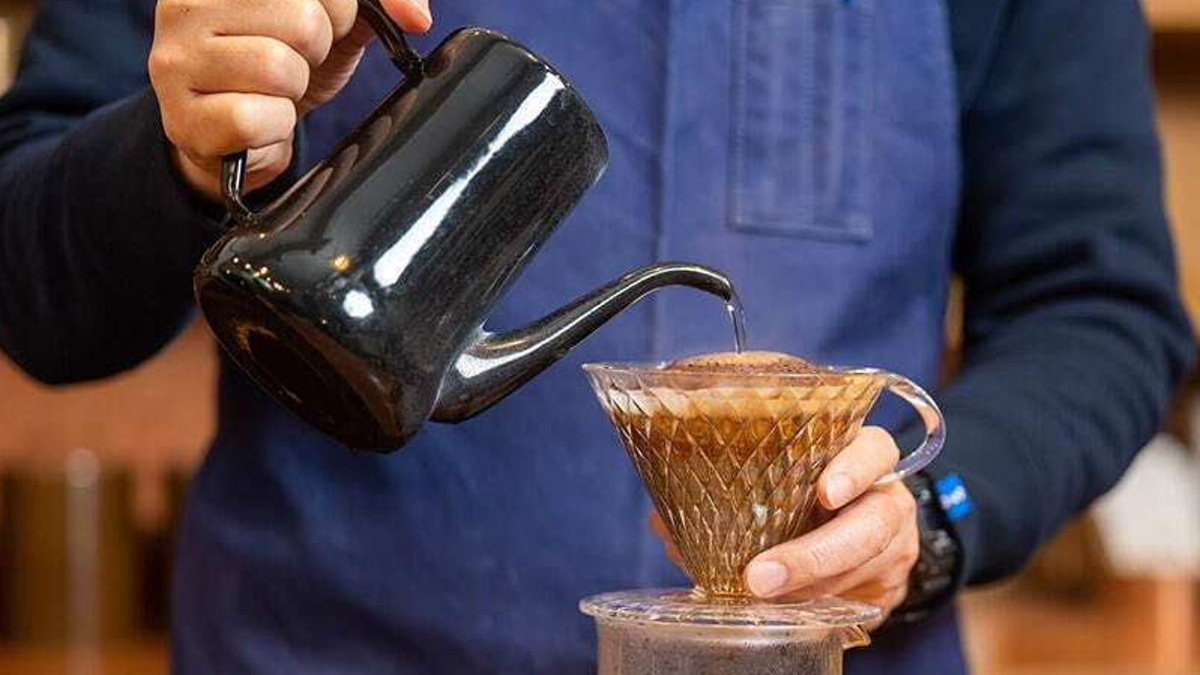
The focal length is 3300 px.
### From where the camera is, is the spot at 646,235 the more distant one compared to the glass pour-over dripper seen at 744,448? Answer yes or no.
yes

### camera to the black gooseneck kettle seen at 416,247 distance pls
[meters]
around 1.243 m

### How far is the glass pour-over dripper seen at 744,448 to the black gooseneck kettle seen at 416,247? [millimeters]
around 156 mm

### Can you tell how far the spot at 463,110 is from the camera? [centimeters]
around 127.1 cm

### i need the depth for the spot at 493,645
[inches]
around 61.7 in

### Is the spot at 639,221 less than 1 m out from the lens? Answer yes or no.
no

